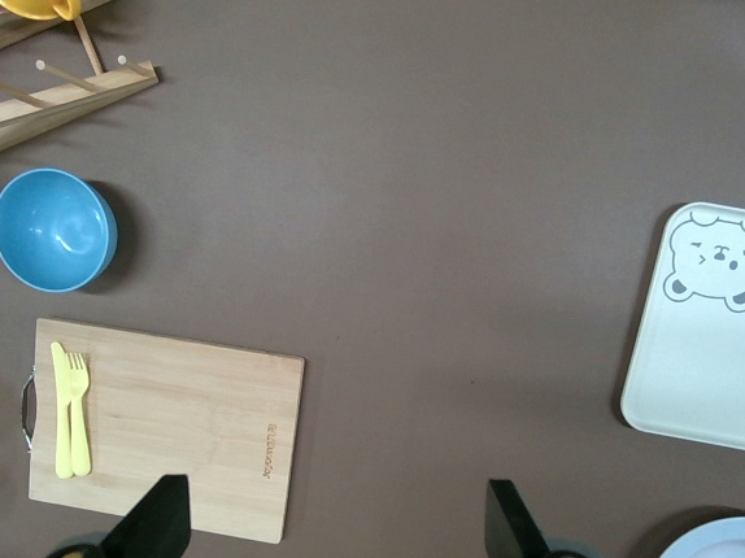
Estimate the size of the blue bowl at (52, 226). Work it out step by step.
Physical size ≈ 13.0 cm
Edge pixels: (11, 271), (92, 190)
Size in the image = √((92 - 11)² + (271 - 190)²) = 115 px
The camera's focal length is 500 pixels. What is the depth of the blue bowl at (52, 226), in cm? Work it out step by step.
Depth = focal length · physical size / size in the image = 500 · 13.0 / 115 = 56.5 cm
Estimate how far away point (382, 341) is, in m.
0.597
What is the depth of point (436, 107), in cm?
55.8
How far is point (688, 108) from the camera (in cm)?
54.3
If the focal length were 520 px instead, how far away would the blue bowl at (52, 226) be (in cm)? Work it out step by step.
Depth = focal length · physical size / size in the image = 520 · 13.0 / 115 = 58.8 cm
